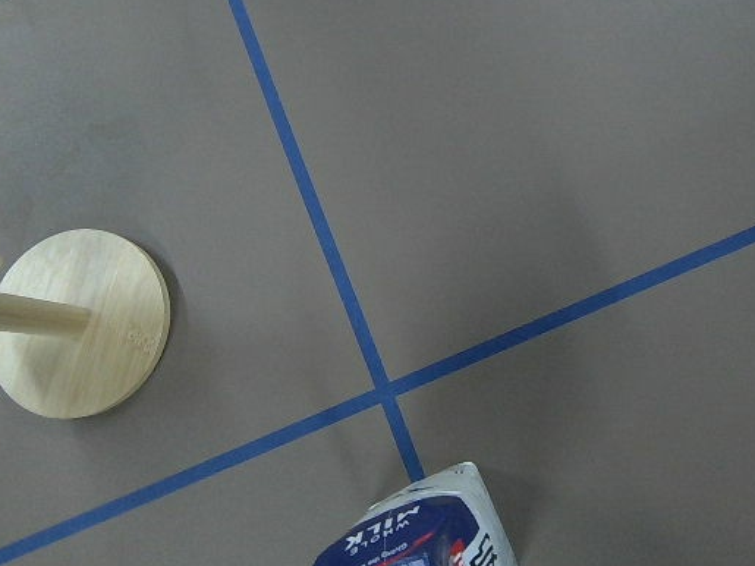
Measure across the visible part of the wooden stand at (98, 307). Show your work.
Real size ≈ 12.7 cm
Opposite edges: (0, 382), (154, 266)
Size in pixels = sqrt((154 - 0)^2 + (382 - 266)^2) = 193 px
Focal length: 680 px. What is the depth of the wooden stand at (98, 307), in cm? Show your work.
Depth = focal length * real size / size in pixels = 680 * 12.7 / 193 = 44.7 cm
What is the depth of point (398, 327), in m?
0.453
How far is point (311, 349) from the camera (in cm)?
45.5
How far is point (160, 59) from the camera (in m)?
0.508
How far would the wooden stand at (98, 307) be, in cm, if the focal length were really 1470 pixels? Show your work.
Depth = focal length * real size / size in pixels = 1470 * 12.7 / 193 = 96.7 cm
